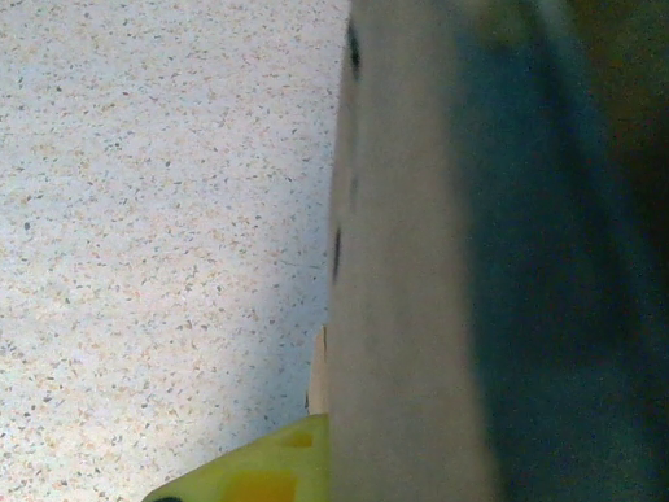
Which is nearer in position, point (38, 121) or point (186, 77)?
point (38, 121)

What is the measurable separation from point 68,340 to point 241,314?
0.102 metres

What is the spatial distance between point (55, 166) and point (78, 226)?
0.047 meters

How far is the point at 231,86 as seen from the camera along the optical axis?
1.243ft

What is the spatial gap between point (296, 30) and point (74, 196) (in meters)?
0.212

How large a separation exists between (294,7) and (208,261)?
230 millimetres

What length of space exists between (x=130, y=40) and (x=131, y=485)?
0.308 m

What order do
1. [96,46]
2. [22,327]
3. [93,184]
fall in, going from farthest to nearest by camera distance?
[96,46] > [93,184] > [22,327]

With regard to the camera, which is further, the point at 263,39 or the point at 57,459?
the point at 263,39

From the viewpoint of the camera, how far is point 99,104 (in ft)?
1.173

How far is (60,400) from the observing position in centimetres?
28.5

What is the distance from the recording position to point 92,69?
14.47 inches

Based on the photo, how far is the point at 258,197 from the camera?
348 mm

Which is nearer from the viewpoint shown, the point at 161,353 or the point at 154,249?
the point at 161,353

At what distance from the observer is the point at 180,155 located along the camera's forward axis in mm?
352

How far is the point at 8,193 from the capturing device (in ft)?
1.065

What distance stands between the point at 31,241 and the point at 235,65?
19.0cm

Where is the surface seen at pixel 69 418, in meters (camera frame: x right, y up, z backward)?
(-0.149, -0.094, -0.282)

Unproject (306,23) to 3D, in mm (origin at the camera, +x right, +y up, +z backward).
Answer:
(-22, 184, -411)

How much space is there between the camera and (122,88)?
365 mm

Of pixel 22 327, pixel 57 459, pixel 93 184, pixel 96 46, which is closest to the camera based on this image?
pixel 57 459

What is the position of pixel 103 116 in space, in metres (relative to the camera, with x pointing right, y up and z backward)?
(-0.161, 0.094, -0.355)

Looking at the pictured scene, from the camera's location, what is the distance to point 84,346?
0.975 feet
